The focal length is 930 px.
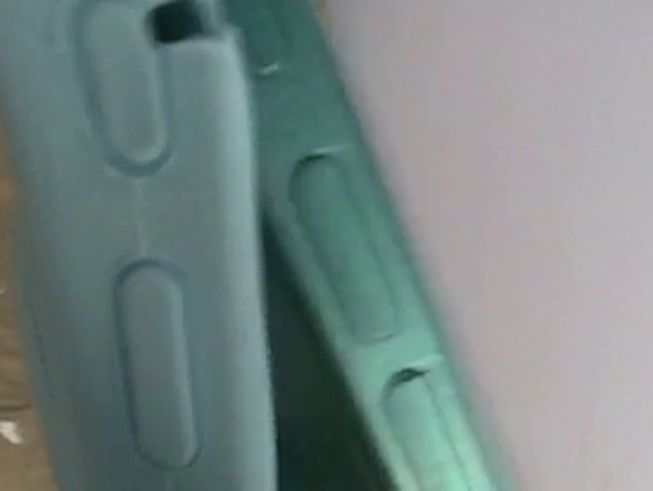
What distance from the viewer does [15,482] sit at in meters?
0.41

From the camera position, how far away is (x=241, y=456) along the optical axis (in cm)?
5.5

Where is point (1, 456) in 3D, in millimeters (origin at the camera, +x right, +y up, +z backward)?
(-144, -94, -393)

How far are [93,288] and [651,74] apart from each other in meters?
0.81

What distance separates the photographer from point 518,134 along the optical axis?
2.708 ft

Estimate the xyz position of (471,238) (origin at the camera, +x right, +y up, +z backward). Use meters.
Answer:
(0.120, 0.004, -0.826)

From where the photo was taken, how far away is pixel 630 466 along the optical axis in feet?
2.53

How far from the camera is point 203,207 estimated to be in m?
0.05

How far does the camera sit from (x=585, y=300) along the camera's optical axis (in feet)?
2.61

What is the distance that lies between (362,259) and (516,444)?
29.84 inches

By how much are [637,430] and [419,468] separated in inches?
29.55

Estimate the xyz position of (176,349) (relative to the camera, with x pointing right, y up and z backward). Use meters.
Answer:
(-0.009, -0.006, -0.053)

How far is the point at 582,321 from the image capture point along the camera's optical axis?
2.607ft

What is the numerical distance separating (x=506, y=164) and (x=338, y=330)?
0.77 m

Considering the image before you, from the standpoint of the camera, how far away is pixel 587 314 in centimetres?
79.4

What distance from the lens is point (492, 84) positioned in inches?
32.94
